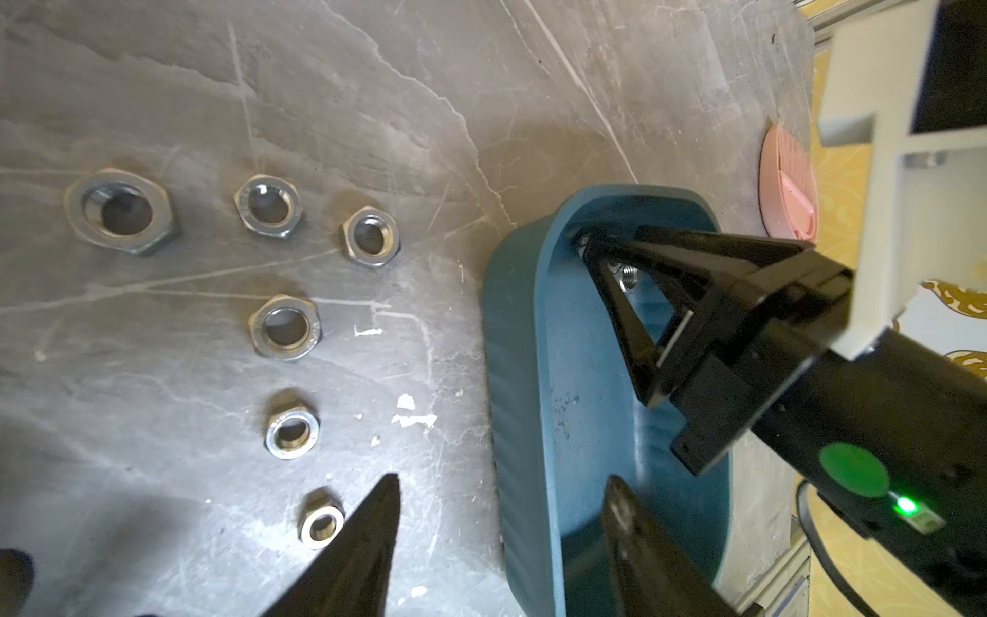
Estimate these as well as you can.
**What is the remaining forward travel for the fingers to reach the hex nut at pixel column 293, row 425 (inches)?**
About 1.8 in

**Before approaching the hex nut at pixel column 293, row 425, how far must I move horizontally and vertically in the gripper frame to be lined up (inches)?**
Left: 3.4 in, then down: 0.9 in

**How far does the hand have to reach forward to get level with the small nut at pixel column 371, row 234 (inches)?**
About 3.7 in

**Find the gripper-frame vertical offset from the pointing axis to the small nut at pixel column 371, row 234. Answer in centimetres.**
Up: 4.0 cm

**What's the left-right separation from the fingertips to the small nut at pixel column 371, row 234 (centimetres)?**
Left: 5.8 cm

